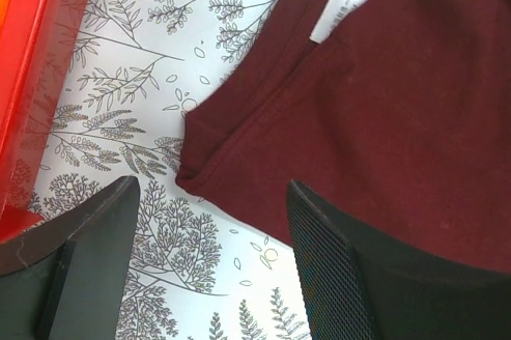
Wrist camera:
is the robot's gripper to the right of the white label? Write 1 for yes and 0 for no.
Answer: 0
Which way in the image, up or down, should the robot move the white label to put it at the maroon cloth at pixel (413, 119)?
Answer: down
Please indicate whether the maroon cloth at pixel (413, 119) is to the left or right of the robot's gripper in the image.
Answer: right
